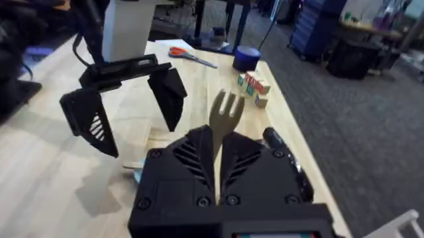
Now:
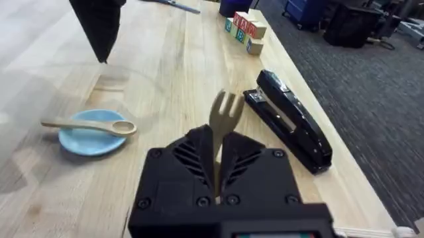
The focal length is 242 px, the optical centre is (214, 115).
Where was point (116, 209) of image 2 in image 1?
hidden
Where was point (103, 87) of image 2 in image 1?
[154, 137]
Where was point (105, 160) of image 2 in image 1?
hidden
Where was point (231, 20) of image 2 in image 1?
[243, 76]
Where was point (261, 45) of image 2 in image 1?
[266, 100]
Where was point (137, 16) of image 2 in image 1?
hidden
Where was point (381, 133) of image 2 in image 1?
[380, 165]
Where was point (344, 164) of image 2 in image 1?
[324, 199]
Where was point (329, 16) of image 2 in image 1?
[332, 48]
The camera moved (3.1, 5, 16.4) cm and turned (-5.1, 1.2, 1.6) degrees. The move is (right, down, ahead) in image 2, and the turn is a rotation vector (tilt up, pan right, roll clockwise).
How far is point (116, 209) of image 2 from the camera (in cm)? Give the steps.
In image 1: hidden, so can't triangulate
Depth by eye: about 24.4 cm
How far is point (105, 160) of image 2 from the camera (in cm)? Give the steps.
In image 1: hidden, so can't triangulate
Depth by eye: about 28.4 cm
